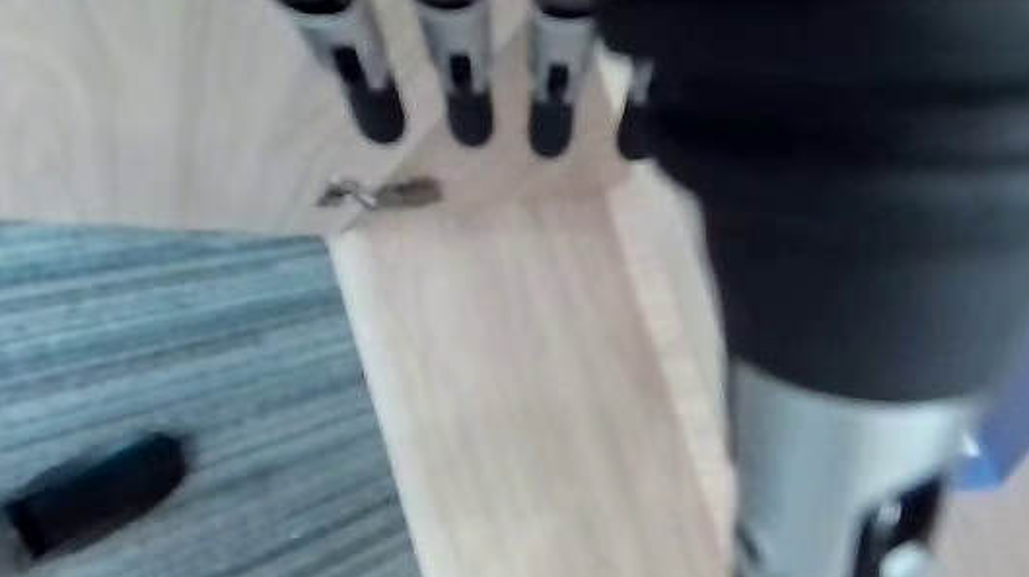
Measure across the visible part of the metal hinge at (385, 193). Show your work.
True size ≈ 10.3 cm
Edges: (321, 195), (442, 192)
Size in pixels = √((442 − 321)² + (195 − 192)²) = 121 px
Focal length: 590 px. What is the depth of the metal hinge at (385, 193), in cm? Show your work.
Distance = focal length × true size ÷ size in pixels = 590 × 10.3 ÷ 121 = 50.2 cm
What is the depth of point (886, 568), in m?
0.049
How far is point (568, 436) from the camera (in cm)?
67.0
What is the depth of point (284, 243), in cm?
62.0
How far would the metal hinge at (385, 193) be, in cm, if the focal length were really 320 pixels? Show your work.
Distance = focal length × true size ÷ size in pixels = 320 × 10.3 ÷ 121 = 27.2 cm
